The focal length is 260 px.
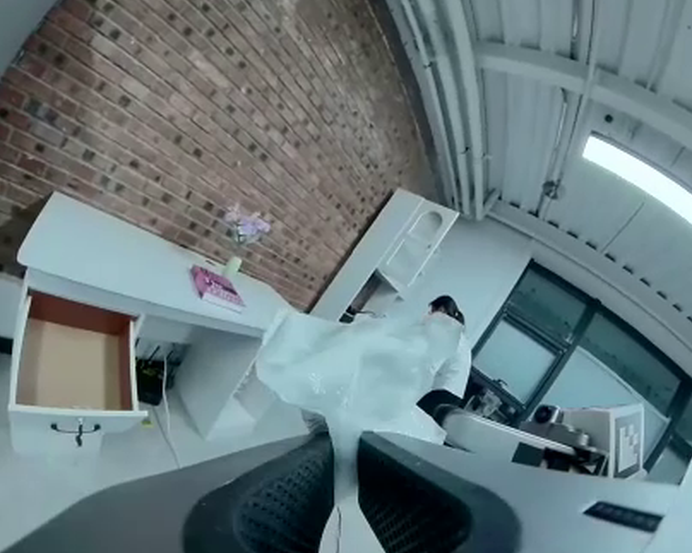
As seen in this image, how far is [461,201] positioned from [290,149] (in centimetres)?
232.2

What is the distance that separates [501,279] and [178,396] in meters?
3.319

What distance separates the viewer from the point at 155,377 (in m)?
1.187

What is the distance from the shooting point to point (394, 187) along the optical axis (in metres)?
2.312

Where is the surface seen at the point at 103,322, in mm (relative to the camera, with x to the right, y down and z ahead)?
(-716, 116, 588)

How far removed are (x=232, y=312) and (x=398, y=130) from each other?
1.888 m

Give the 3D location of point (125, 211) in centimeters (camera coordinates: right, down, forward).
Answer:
(-95.1, -31.0, 92.5)

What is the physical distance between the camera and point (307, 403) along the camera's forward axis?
0.092m

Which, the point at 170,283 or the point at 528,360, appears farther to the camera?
the point at 528,360

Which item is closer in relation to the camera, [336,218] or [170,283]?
[170,283]

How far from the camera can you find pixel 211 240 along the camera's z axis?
1.312 metres

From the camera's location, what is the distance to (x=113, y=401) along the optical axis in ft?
1.689

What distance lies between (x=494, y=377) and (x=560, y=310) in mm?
1234

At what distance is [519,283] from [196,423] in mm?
3678

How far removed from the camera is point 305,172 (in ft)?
5.096

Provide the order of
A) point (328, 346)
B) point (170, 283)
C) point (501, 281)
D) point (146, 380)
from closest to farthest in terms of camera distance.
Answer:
1. point (328, 346)
2. point (170, 283)
3. point (146, 380)
4. point (501, 281)

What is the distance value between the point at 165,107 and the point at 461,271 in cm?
312.3

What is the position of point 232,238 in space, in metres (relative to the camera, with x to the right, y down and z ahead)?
(-0.643, -0.223, 1.404)

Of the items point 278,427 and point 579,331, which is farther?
point 579,331

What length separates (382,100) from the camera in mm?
1685

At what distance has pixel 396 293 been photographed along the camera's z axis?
2.703 meters

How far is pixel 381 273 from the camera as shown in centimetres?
205.6

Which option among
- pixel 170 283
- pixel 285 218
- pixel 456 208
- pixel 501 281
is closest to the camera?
pixel 170 283
